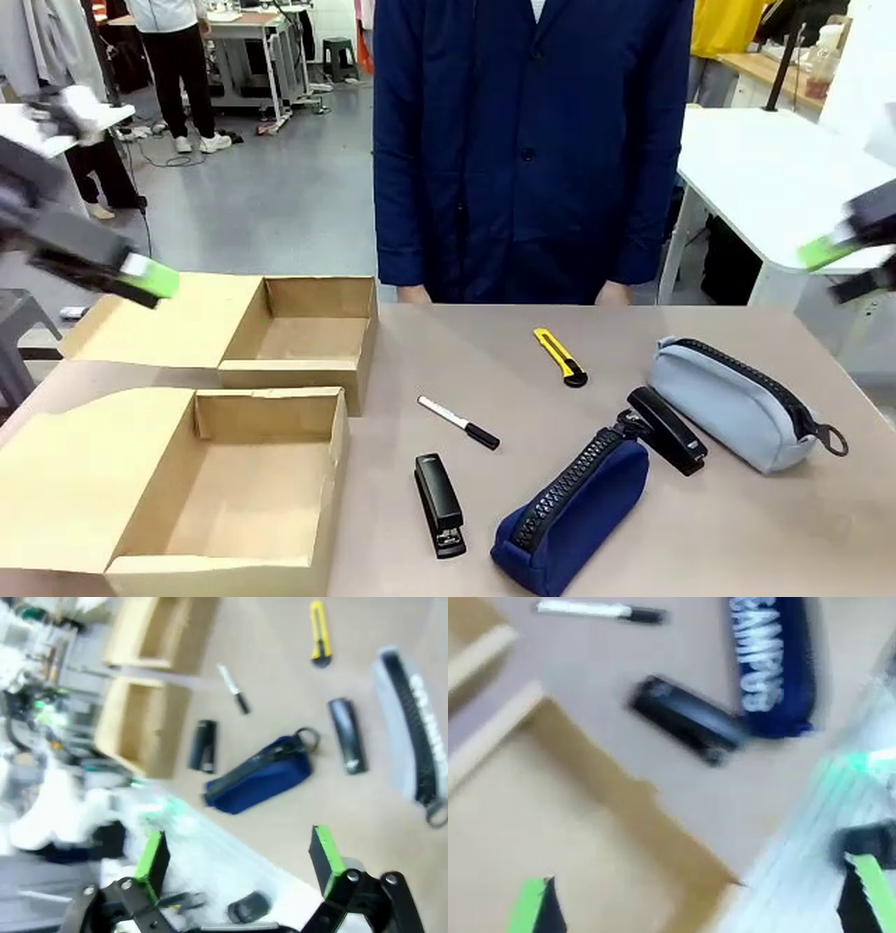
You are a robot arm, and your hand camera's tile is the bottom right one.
What's your best estimate of how long the black stapler at pixel <682, 719> is? No need to be exact.
Answer: The span of the black stapler at pixel <682, 719> along its longest direction is 11 cm.
How far is it from the white-and-black marker at pixel <600, 612> over to the black stapler at pixel <682, 719>? No need to be exact.
Answer: The distance from the white-and-black marker at pixel <600, 612> to the black stapler at pixel <682, 719> is 14 cm.
